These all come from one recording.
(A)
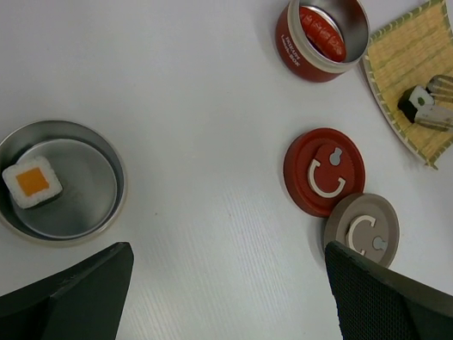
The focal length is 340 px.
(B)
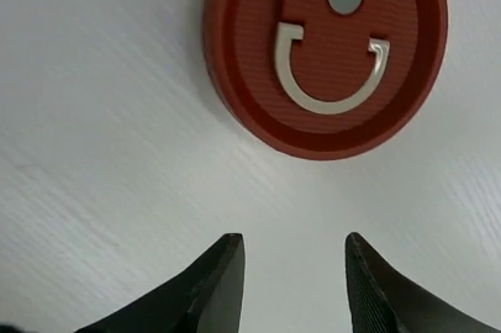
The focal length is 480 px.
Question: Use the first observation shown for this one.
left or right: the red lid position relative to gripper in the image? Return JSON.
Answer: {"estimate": "right"}

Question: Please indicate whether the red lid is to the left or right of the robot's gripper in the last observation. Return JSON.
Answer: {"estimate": "right"}

